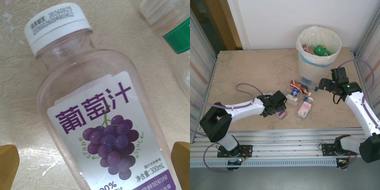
Input: what is distance of the point at 108,159 to the camera
Don't use digits.
Output: Ninety-six millimetres.
Input: Please tell me the depth of the point at 45,166 as seen from the camera. Don't use digits.
Output: One hundred thirty-one millimetres.
Input: Is the point at 139,10 less than 200 millimetres from the camera?
Output: Yes.
Input: The point at 140,111 — depth? Don't use digits.
Output: Ninety-six millimetres.
Input: The point at 139,10 and the point at 45,166: distance? Don't use digits.
Output: One hundred fifty-seven millimetres.
Input: Checking: how far is the point at 18,82 from my camera right now? Don't use digits.
Output: One hundred nineteen millimetres.
Input: How far is the point at 18,82 from the point at 140,111? Don't use digits.
Output: Ninety-four millimetres.
